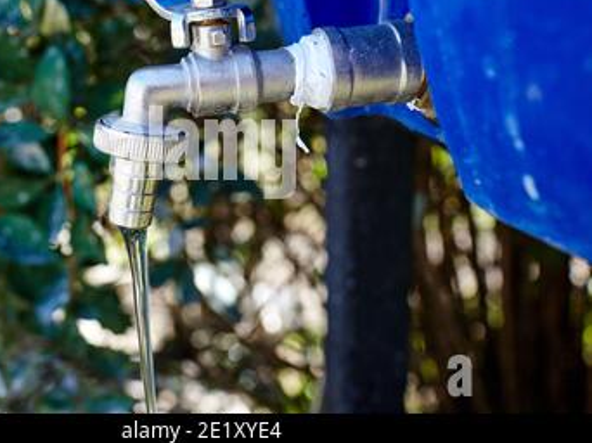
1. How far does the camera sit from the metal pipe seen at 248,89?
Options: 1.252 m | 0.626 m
0.626 m
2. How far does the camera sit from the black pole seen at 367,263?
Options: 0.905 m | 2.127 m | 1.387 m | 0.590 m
0.905 m
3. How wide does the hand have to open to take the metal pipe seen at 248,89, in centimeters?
2.9 cm
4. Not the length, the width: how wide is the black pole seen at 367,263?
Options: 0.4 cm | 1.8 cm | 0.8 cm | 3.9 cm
3.9 cm
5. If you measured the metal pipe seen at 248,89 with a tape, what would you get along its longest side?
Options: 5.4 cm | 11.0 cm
11.0 cm
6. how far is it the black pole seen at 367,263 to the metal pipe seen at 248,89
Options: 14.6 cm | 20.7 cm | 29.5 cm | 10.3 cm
29.5 cm
